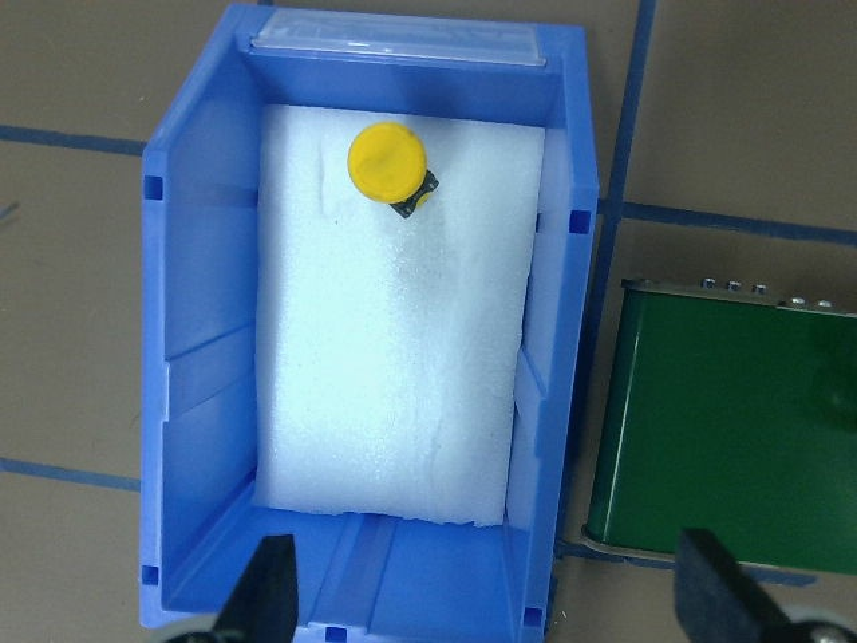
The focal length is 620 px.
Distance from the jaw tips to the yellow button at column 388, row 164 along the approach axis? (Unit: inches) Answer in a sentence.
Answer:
The forward offset of the yellow button at column 388, row 164 from the gripper's fingertips along the gripper's axis is 5.9 inches.
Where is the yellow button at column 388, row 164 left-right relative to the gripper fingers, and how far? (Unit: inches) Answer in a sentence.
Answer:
The lateral shift required before the jaws line up with the yellow button at column 388, row 164 is 1.3 inches left.
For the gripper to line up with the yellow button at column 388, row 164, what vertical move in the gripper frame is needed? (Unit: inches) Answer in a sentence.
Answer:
Viewed through the wrist-mounted camera, the yellow button at column 388, row 164 is displaced vertically from the gripper's boresight by 4.6 inches up.
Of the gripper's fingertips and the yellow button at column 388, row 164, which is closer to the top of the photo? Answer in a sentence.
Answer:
The yellow button at column 388, row 164 is nearer the top of the photo than the gripper's fingertips.
